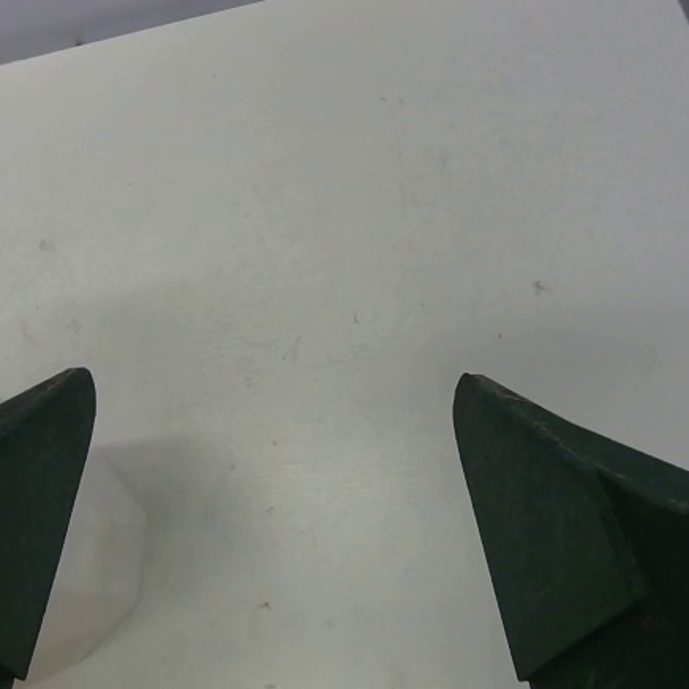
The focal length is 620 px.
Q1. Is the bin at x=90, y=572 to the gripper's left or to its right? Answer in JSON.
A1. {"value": "left"}

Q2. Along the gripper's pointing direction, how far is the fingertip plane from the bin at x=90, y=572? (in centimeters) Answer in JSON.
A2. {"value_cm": 3.7}

